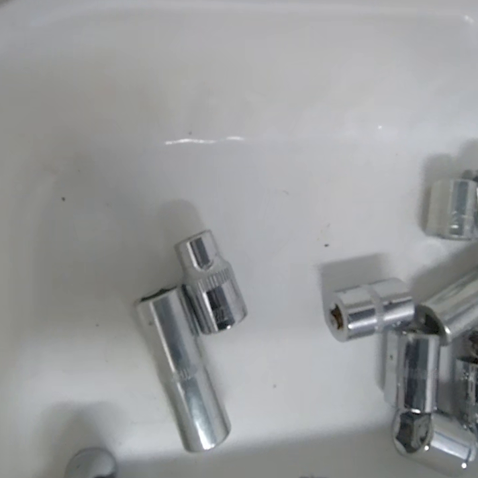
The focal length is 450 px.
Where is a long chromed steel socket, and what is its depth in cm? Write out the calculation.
Pixel: (164, 315)
Edge pixels: (156, 293), (212, 448)
Apparent size = √((212 − 156)² + (448 − 293)²) = 165 px
Real size ≈ 5.4 cm
Depth = focal length × real size / apparent size = 450 × 5.4 / 165 = 14.7 cm
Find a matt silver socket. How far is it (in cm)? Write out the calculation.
Pixel: (217, 304)
Edge pixels: (191, 236), (226, 329)
Apparent size = √((226 − 191)² + (329 − 236)²) = 99 px
Real size ≈ 3.0 cm
Depth = focal length × real size / apparent size = 450 × 3.0 / 99 = 13.6 cm
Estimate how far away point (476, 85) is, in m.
0.136
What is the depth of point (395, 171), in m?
0.167
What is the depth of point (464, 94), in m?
0.143
